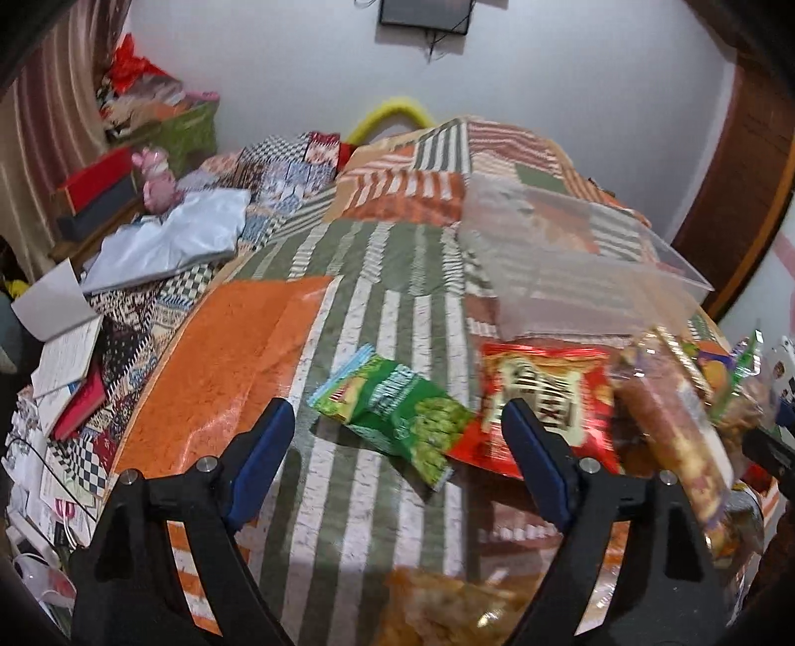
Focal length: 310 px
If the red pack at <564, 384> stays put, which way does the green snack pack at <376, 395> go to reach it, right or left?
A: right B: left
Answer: A: right
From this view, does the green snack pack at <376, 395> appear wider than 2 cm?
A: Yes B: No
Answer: A: Yes
